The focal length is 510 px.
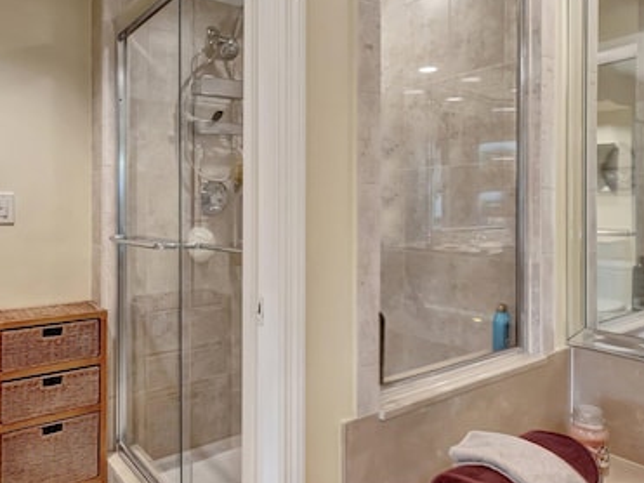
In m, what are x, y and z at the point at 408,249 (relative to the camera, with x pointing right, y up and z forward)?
(0.26, -0.02, 1.62)

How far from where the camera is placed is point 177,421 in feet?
6.69

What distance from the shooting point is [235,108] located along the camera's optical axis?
5.45 ft

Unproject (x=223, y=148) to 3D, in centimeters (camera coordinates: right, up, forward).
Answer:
(-36, 34, 179)

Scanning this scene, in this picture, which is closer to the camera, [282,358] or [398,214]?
[282,358]

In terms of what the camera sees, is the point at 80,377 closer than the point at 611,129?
No

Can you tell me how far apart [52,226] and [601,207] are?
2130mm

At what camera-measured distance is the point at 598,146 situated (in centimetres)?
164

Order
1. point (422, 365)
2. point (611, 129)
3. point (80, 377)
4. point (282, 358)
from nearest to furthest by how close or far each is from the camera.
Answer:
point (282, 358), point (422, 365), point (611, 129), point (80, 377)

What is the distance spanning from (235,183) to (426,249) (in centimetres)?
68

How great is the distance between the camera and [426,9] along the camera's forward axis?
1661 mm

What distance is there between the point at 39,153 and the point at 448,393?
75.5 inches

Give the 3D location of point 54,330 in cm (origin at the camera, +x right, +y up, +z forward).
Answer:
(-107, -36, 195)

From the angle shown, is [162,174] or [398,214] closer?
[398,214]

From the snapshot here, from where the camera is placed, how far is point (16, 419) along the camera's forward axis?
187cm

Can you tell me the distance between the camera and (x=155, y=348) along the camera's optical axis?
214cm

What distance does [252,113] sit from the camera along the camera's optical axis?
103 cm

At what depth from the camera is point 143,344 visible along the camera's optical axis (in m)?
2.18

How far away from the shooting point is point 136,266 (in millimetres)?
2164

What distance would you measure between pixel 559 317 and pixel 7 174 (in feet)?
7.06

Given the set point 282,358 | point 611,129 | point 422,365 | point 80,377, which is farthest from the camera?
point 80,377

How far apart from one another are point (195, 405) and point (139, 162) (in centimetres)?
105

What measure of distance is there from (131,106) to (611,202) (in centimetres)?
186
